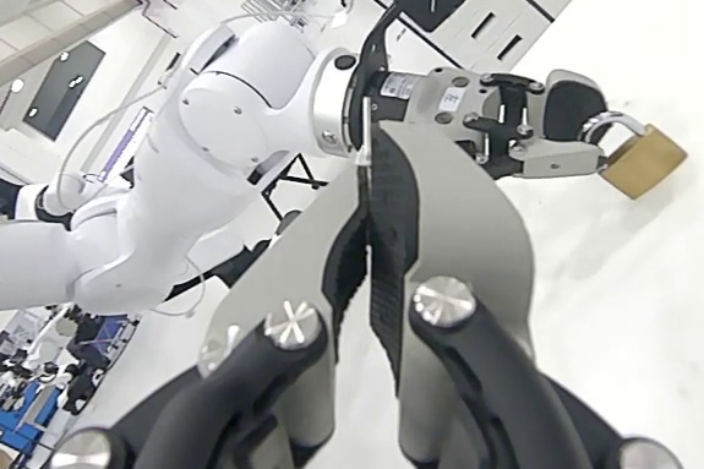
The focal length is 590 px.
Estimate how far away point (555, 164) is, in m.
0.355
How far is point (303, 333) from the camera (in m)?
0.081
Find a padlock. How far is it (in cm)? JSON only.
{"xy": [651, 154], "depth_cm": 35.8}
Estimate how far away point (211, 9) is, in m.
6.125
